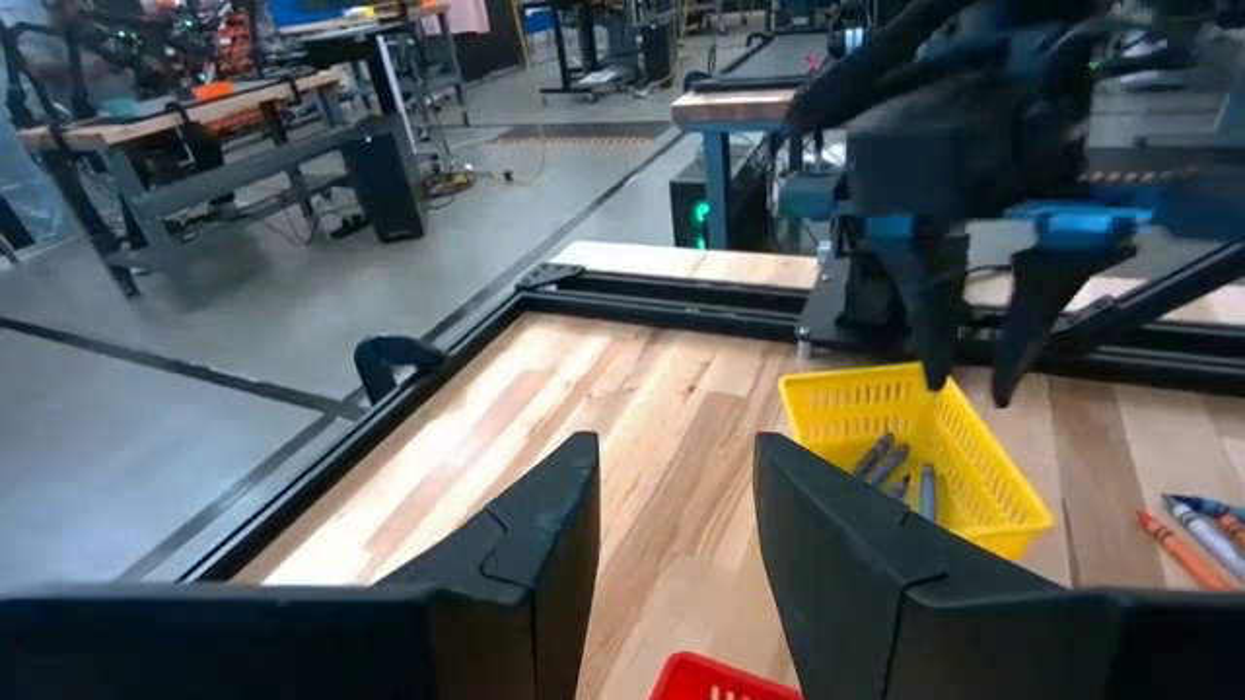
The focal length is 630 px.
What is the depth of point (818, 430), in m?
0.460
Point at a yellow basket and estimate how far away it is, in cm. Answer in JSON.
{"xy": [849, 405], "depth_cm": 45.2}
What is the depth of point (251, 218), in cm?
374.3
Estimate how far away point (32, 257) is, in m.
4.089
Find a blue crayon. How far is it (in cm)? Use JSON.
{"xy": [1209, 506], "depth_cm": 37.4}
